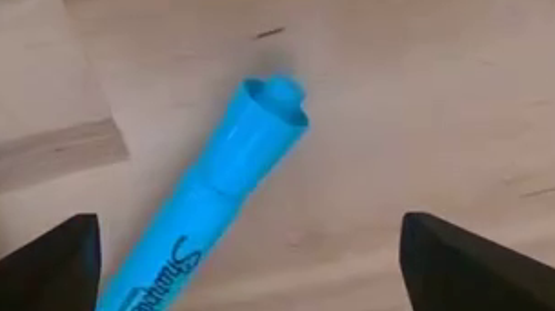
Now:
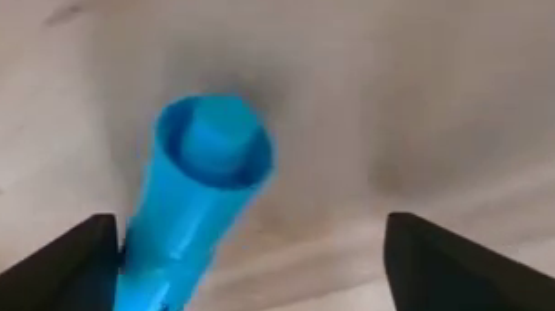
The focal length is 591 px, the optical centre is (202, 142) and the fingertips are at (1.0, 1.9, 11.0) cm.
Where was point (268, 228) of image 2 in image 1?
[302, 243]
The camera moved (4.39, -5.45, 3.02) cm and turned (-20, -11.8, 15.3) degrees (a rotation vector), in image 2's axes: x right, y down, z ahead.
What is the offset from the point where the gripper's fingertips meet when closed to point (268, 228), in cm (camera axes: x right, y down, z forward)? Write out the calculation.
Same point in image 1: (302, 243)
Lens distortion: small
With the camera's turn undone = (302, 243) rotated by (20, 11.8, -15.3) degrees = (432, -14)
Disparity in y = -14 - 228 = -242 px
Pixels from centre = -14 - 142 = -156 px
Depth = (focal length · move down - pixels from centre · move ahead) / disparity = (591 · (-5.45) - (-156) · 3.02) / (-242) = (-3220.95 - (-471.12)) / (-242) = -2749.83 / (-242) = 11.4 cm
Right of the camera = (x - centre x) · depth / focal length = (268 - 202) · 11.4 / 591 = 1.3 cm
Down from the camera = (y - centre y) · depth / focal length = (228 - 142) · 11.4 / 591 = 1.7 cm
From the fingertips = (right, down, depth) - fingertips = (1.3, 1.7, 11.4) - (1.0, 1.9, 11.0) = (0.3, -0.2, 0.4) cm
Is that point where the fingertips would close? maybe
